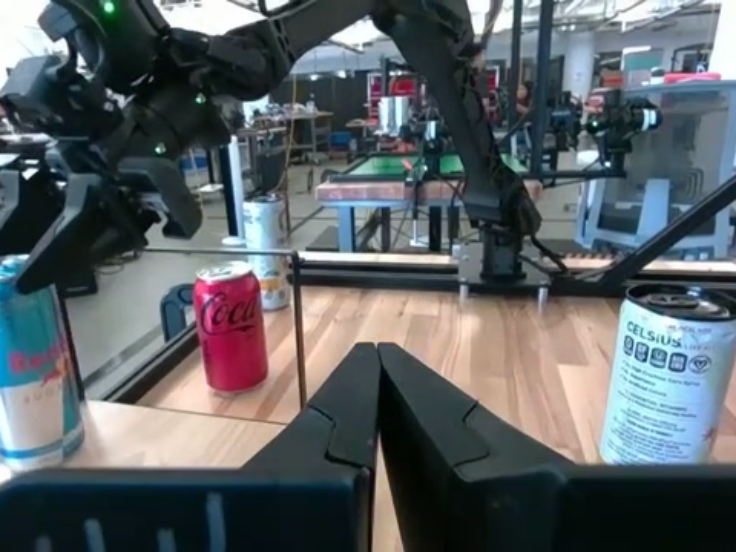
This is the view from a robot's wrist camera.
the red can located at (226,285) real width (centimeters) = 6.3
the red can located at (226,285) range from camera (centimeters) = 46.7
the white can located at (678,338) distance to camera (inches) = 10.1
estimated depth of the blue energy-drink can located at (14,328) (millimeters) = 291
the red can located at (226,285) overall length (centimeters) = 12.9
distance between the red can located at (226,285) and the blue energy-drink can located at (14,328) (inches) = 7.8
